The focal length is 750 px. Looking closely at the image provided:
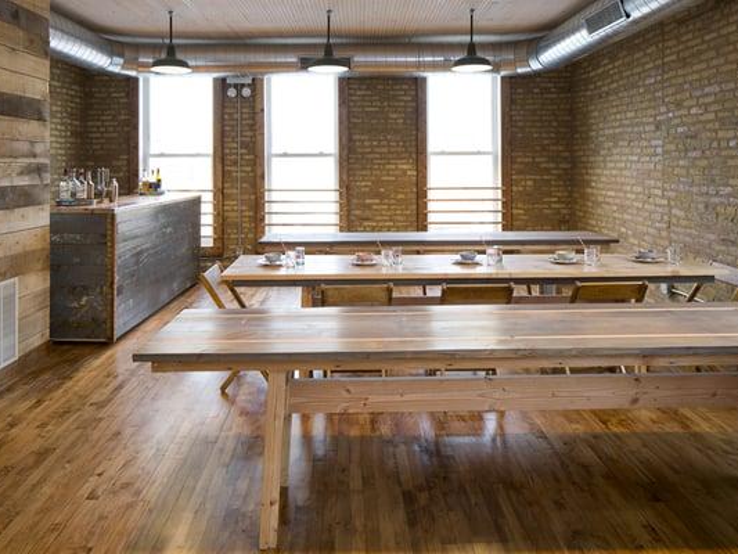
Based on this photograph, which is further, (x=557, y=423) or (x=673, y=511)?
(x=557, y=423)

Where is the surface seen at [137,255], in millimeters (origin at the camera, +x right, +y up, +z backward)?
(-2116, 196, -6843)

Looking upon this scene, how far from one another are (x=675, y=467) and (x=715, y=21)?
4624mm

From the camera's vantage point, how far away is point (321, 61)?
23.5 feet

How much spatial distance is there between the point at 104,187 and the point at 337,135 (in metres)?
4.29

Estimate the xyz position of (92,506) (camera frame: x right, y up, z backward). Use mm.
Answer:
(-1175, -973, -3171)

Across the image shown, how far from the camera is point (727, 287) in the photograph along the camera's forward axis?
6479mm

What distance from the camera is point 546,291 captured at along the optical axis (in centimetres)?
635

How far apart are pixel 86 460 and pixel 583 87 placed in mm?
8485

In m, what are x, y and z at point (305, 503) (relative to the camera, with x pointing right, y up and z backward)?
(-0.27, -0.97, -3.22)

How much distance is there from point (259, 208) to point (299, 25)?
290cm

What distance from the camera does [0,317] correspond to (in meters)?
4.77

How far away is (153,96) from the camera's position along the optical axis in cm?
1080

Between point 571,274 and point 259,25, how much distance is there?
218 inches

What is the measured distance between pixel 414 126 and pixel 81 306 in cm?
601

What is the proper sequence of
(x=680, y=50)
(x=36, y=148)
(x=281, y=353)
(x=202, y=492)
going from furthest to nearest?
(x=680, y=50) → (x=36, y=148) → (x=202, y=492) → (x=281, y=353)

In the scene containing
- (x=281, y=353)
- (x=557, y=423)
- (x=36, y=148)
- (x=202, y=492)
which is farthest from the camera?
(x=36, y=148)

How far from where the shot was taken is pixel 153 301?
758 cm

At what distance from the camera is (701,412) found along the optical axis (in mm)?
4496

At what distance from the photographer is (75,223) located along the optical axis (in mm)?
6053

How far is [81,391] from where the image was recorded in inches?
195

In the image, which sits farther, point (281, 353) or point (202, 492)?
point (202, 492)

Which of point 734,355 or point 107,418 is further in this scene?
point 107,418
